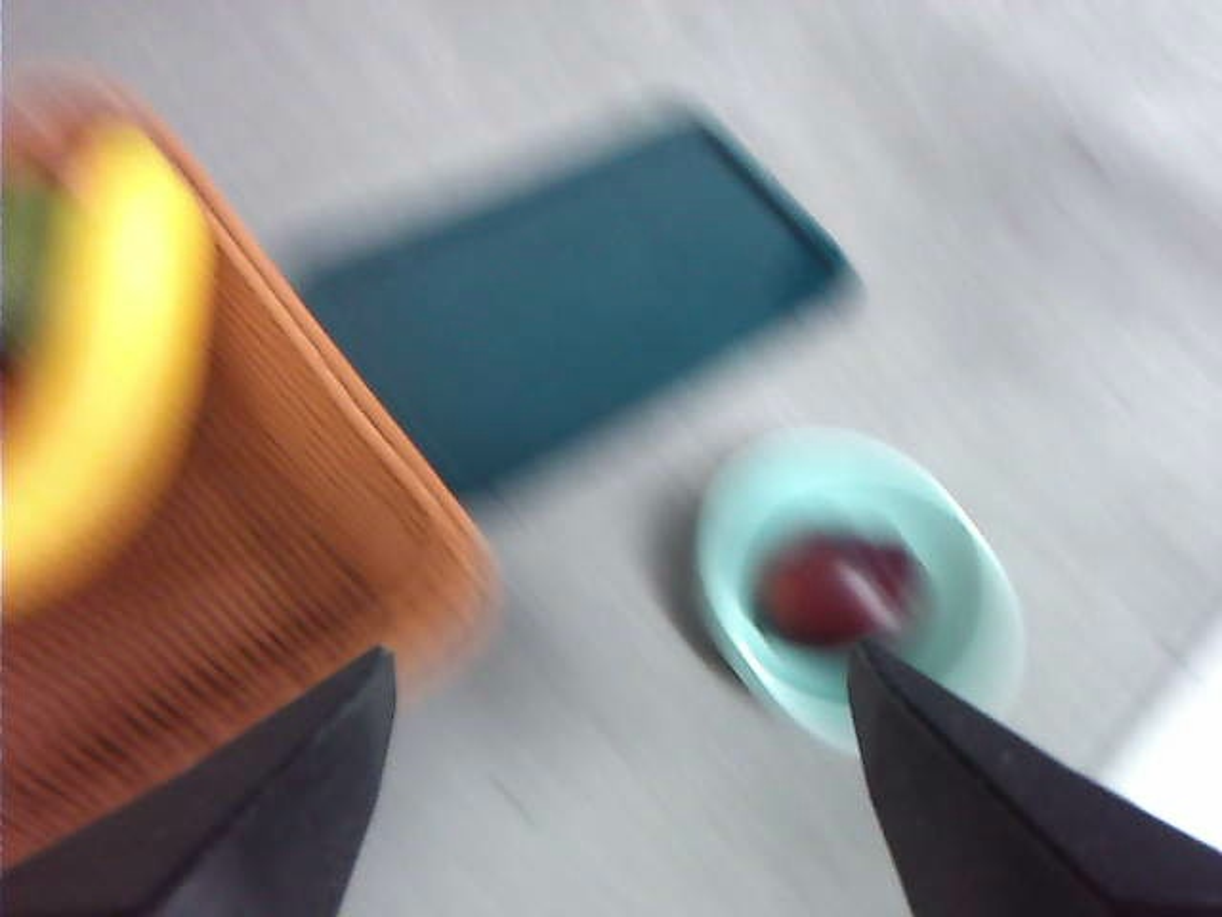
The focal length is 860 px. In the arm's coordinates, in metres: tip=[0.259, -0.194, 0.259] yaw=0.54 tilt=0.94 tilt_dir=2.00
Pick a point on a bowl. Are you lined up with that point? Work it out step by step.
Bowl: pixel (799, 482)
Spot straight below the gripper: (533, 883)
Error right in the picture ≈ 0.119 m
Error up in the picture ≈ 0.178 m
Picture right, in the arm's axes = (cos(yaw), sin(yaw)) = (cos(0.54), sin(0.54)) = (0.858, 0.514)
Picture up, in the arm's axes = (-sin(yaw), cos(yaw)) = (-0.514, 0.858)
Move = error right * picture right + error up * picture up = 0.119 * (0.858, 0.514) + 0.178 * (-0.514, 0.858) = (0.011, 0.214) m
Goal = tip + move = (0.259, -0.194) + (0.011, 0.214) = (0.270, 0.020) m
Distance to move = sqrt(0.011^2 + 0.214^2) = 0.214 m
Lined up (within 0.02 m)? 0.214 >= 0.02, so no
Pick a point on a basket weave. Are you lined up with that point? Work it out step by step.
Basket weave: pixel (302, 545)
Spot straight below the gripper: (533, 883)
Error right in the picture ≈ -0.101 m
Error up in the picture ≈ 0.120 m
Picture right, in the arm's axes = (cos(yaw), sin(yaw)) = (cos(0.54), sin(0.54)) = (0.858, 0.514)
Picture up, in the arm's axes = (-sin(yaw), cos(yaw)) = (-0.514, 0.858)
Move = error right * picture right + error up * picture up = -0.101 * (0.858, 0.514) + 0.120 * (-0.514, 0.858) = (-0.148, 0.051) m
Goal = tip + move = (0.259, -0.194) + (-0.148, 0.051) = (0.111, -0.143) m
Distance to move = sqrt((-0.148)^2 + 0.051^2) = 0.157 m
Lined up (within 0.02 m)? 0.157 >= 0.02, so no
